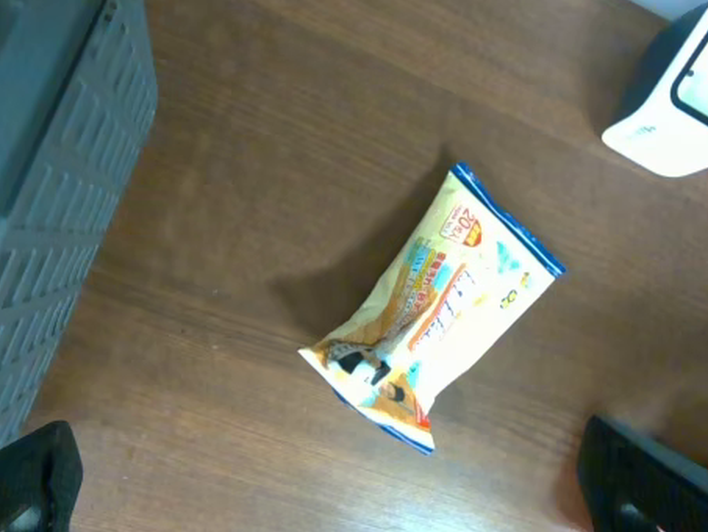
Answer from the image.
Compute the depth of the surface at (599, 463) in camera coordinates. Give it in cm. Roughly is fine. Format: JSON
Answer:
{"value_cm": 9}
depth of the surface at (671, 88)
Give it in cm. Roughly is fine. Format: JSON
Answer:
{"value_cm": 42}
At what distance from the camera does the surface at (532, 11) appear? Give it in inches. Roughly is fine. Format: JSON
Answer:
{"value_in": 18}
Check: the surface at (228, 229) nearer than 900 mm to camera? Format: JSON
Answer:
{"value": true}
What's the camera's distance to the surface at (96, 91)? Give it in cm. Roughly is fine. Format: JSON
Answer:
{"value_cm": 22}
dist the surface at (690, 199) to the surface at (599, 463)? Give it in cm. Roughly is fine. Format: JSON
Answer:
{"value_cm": 51}
